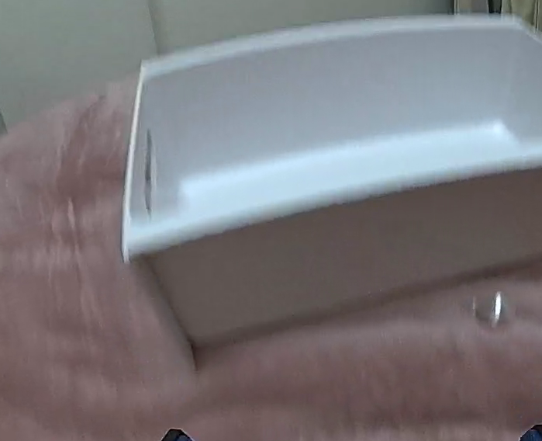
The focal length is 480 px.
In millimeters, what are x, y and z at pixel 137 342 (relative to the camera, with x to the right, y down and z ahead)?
(-79, 68, 264)

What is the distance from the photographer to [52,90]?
0.975 metres

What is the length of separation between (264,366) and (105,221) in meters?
0.177

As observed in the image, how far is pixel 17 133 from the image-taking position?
0.499m

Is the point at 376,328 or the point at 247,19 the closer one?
the point at 376,328

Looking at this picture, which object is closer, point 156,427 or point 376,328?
point 156,427

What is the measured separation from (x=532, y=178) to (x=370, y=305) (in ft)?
0.372

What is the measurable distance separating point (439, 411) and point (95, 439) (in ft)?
0.585

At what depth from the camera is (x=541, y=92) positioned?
0.316 metres

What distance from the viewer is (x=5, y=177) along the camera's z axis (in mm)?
423

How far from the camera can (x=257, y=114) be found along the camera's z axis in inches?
13.54

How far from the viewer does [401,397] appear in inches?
8.48

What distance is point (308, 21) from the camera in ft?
4.022

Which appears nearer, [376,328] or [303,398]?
[303,398]

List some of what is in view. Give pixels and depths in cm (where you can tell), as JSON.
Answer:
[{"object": "small silver ring", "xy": [490, 309]}, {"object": "white plastic bin", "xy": [388, 231], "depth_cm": 22.0}]

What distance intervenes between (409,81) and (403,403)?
0.240m

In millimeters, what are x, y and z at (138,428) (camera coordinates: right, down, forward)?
(-72, 103, 224)

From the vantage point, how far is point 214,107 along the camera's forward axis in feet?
1.097
